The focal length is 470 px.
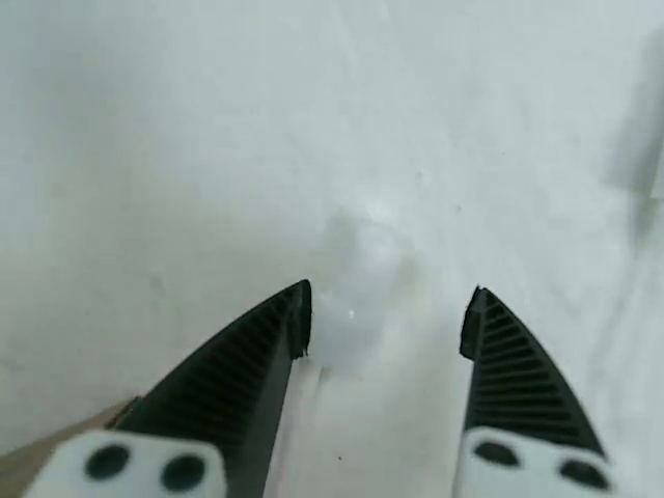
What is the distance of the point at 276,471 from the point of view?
0.178 m

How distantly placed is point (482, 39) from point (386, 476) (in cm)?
15.1

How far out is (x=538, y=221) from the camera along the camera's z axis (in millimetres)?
147

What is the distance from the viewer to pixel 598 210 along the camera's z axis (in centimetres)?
14.3

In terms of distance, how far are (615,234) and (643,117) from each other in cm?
3.5

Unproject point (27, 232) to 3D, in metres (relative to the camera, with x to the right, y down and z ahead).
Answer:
(-0.119, -0.006, 0.178)

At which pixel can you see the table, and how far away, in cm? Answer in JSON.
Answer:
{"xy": [155, 125], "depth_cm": 16.1}

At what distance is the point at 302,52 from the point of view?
0.149 metres

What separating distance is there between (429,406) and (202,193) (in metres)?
0.108

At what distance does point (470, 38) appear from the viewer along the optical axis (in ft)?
0.462

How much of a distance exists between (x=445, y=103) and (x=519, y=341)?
76 mm

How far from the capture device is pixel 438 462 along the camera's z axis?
6.55 inches

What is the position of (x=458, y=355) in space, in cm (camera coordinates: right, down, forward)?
(4.0, 3.6, 15.9)

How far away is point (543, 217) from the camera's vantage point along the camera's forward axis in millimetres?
146

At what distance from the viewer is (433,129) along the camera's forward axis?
0.147m
